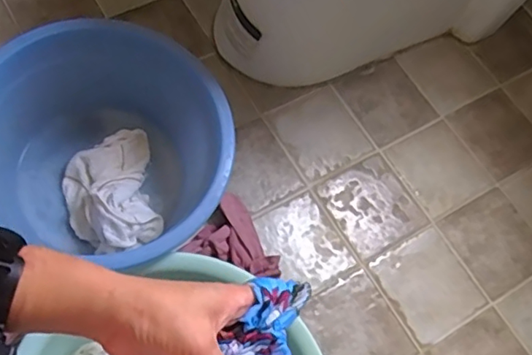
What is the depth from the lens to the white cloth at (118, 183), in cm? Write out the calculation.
Edge pixels: (103, 139), (125, 250)
Actual size across the view ≈ 17.1 cm
Size in pixels = √((125 - 103)² + (250 - 139)²) = 113 px
Focal length ≈ 550 px
Depth = focal length · actual size / size in pixels = 550 · 17.1 / 113 = 83.2 cm
